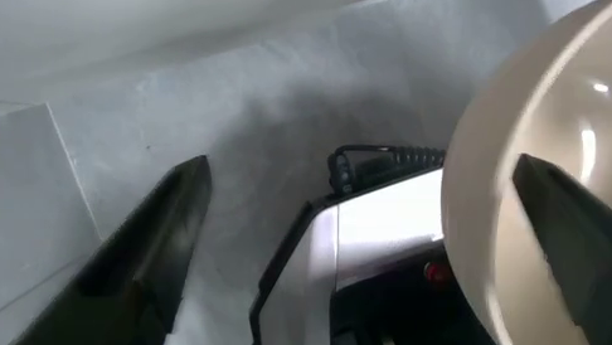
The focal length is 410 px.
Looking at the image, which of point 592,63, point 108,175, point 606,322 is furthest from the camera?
point 108,175

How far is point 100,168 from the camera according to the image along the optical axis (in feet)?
2.054

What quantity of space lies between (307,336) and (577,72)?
390mm

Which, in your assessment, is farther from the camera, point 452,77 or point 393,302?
point 452,77

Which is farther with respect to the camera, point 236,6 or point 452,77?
point 452,77

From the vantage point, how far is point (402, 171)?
1.472 ft

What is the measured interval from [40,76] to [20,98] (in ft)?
0.296

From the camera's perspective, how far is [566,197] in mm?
98

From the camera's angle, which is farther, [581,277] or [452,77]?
[452,77]

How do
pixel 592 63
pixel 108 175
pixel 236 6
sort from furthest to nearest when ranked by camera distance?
pixel 108 175 → pixel 236 6 → pixel 592 63

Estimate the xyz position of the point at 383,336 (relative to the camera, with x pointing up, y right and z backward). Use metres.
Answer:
(-0.204, 0.096, -0.491)

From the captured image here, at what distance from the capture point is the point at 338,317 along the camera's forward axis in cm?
46.9

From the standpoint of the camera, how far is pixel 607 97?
0.521 feet

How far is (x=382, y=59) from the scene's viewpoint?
0.652 metres

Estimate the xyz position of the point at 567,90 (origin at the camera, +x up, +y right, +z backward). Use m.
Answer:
(0.034, 0.108, -0.162)

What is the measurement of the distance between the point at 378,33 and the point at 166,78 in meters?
0.330

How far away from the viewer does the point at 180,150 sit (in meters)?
0.635

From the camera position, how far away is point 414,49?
656 millimetres

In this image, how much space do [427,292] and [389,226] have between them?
9.9cm

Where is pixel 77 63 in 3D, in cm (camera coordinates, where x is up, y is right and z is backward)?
(10.9, -22.9, -42.7)

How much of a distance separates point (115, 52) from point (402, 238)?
35.7 centimetres

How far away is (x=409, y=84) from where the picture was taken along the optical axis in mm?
662

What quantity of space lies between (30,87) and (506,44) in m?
0.679
